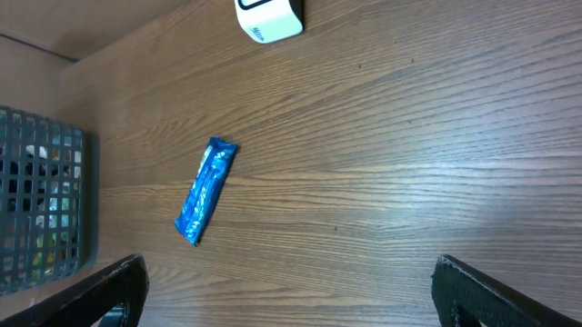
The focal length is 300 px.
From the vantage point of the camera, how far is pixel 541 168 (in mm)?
288

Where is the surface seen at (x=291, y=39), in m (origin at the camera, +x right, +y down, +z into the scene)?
(0.005, -0.192, 0.461)

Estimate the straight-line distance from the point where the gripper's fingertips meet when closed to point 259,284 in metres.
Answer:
0.386

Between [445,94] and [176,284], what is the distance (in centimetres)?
53.4

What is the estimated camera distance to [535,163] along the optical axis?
0.953ft

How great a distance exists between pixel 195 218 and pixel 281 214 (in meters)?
0.156

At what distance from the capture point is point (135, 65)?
27.22 inches

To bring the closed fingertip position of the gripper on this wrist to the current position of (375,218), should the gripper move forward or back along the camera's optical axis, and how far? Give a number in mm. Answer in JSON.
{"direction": "forward", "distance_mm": 272}

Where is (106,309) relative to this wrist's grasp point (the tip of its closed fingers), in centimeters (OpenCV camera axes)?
(-4.7, 0.3, -1.9)

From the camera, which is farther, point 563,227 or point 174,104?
point 174,104

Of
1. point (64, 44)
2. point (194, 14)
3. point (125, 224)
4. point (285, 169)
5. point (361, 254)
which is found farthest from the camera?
point (64, 44)

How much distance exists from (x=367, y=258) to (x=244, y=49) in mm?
390

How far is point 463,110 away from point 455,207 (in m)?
0.109

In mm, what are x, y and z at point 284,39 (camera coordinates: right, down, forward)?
(-6, -195, 468)

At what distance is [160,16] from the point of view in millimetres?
661

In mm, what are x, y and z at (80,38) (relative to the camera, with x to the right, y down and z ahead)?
(-567, -338, 797)

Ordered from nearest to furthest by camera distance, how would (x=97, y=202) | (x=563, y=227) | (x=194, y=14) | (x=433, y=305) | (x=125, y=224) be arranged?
(x=563, y=227), (x=433, y=305), (x=194, y=14), (x=125, y=224), (x=97, y=202)

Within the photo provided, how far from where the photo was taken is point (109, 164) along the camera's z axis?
2.314 feet

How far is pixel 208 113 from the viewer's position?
542 millimetres

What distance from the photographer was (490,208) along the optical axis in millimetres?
306

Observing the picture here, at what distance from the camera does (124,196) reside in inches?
25.97

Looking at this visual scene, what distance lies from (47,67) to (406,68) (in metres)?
1.080

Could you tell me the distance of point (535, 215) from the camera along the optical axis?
287 mm

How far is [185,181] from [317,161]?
275 mm

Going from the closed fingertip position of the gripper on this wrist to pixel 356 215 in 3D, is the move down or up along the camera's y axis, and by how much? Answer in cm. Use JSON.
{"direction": "down", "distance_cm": 3.4}

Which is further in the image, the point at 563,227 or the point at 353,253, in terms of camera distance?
the point at 353,253

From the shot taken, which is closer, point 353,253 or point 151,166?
point 353,253
